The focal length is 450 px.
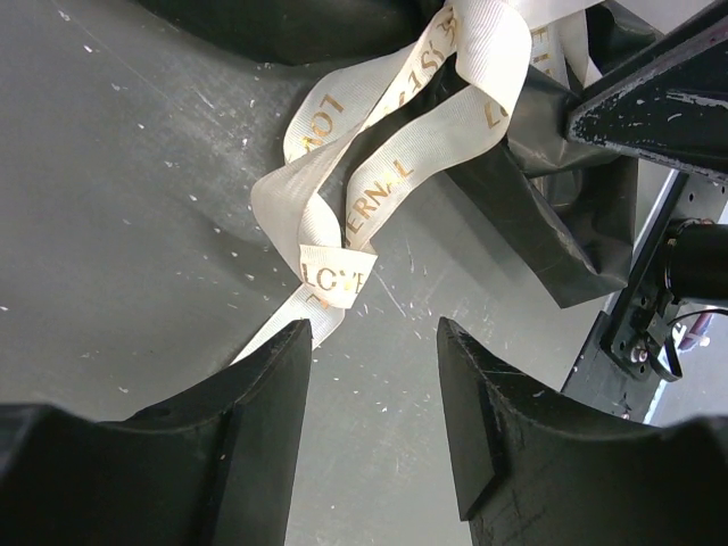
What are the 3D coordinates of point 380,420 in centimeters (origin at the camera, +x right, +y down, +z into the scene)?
(0.6, 7.7, 23.4)

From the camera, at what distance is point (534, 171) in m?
0.190

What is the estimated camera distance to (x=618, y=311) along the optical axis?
33.5 centimetres

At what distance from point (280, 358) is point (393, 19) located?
127 mm

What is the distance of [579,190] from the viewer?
24.0cm

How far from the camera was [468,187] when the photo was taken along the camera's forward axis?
0.219m

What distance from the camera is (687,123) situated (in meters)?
0.153

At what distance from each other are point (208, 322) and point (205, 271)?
21 mm

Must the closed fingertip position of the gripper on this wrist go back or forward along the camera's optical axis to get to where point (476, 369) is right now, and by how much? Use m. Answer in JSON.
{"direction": "back", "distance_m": 0.051}

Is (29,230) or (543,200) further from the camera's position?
(543,200)

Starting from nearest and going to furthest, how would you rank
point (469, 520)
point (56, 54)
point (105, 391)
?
point (469, 520) < point (56, 54) < point (105, 391)

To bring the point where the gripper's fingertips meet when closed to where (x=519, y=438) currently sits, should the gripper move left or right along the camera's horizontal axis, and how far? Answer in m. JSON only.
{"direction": "right", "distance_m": 0.021}

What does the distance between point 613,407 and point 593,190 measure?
7.77 inches

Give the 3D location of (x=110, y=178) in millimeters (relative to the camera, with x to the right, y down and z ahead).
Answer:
(-92, -34, 157)

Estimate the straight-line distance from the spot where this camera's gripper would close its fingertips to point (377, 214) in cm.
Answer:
6.9

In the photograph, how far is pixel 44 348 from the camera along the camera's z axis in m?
0.153

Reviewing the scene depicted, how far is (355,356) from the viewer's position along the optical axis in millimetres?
221

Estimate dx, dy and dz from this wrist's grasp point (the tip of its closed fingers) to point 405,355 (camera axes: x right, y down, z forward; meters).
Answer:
(0.018, 0.025, 0.089)

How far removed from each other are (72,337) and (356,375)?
0.403ft

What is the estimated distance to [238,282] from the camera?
186 millimetres

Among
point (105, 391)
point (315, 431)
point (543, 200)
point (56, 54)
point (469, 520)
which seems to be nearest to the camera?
point (469, 520)

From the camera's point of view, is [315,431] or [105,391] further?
[315,431]

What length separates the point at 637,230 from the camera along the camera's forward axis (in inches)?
13.53

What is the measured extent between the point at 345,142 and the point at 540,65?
4.05 inches

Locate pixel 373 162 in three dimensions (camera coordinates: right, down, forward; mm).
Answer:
(2, -50, 201)

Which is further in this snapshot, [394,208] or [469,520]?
[394,208]

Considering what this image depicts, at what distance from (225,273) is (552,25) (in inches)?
6.79
